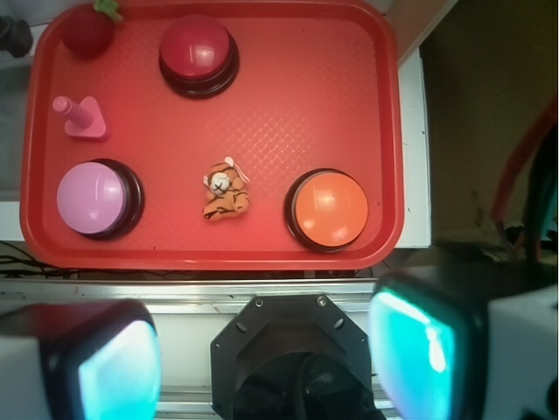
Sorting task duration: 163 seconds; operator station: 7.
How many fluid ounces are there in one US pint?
16 fluid ounces

For my depth test, please say which of the orange button at pixel [330, 207] and pixel [295, 57] is the farther object.
pixel [295, 57]

Compute the depth of the tiger at pixel [226, 189] in camera coordinates.
around 283 mm

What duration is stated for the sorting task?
163 seconds

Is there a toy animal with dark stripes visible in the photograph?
Yes, a small striped toy animal is visible.

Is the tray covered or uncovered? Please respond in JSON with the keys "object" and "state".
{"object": "tray", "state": "uncovered"}

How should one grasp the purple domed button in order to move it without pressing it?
Grip the dark base by its sides.

How far away from the viewer does pixel [164, 249] sit?
around 303 mm

